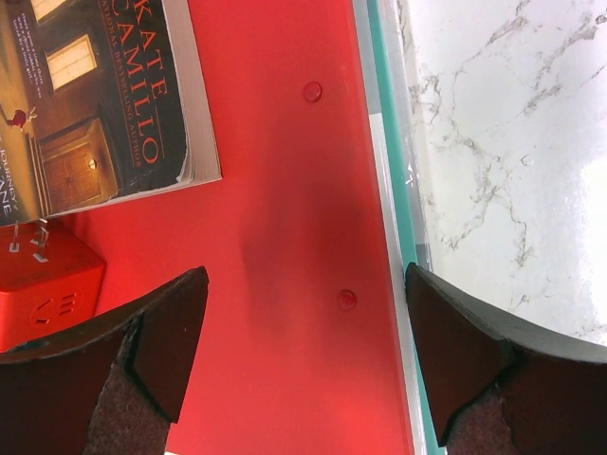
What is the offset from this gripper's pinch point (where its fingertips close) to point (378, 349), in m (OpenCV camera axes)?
(0.031, 0.033, 0.009)

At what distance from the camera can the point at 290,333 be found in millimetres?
179

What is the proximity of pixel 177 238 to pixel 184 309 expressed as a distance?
3.63 inches

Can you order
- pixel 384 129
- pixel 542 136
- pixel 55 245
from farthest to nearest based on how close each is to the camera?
pixel 55 245
pixel 542 136
pixel 384 129

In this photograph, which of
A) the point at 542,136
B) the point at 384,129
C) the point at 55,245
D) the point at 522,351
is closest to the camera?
the point at 522,351

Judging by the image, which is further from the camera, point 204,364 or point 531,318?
point 204,364

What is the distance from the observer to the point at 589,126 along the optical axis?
0.522 ft

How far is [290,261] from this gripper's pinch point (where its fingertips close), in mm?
23

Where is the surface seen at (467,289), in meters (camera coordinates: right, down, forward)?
(0.080, 0.031, 0.187)

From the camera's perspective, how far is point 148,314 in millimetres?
95

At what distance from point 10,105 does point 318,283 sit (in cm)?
22.4

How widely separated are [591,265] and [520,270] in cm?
2.9

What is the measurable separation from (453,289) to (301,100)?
95 millimetres

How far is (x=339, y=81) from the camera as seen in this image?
0.470 feet

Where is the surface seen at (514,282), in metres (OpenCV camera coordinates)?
(0.100, 0.026, 0.179)

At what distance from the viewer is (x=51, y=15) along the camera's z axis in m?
0.196

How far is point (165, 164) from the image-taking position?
0.172 metres

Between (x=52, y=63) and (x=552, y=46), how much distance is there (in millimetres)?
251

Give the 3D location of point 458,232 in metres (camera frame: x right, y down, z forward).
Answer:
(0.074, 0.002, 0.183)

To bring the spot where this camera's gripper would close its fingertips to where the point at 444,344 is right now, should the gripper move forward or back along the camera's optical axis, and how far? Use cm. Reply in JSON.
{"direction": "back", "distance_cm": 4.3}

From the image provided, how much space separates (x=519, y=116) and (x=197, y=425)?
9.75 inches

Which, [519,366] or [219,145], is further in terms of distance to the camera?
[219,145]

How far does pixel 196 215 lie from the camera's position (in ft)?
0.640

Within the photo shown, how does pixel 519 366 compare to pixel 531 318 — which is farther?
pixel 531 318

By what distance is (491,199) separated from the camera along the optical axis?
176mm

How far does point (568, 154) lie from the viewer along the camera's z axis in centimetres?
16.3

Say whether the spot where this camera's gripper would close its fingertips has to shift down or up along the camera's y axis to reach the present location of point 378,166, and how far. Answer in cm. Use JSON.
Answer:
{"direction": "up", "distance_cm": 4.3}
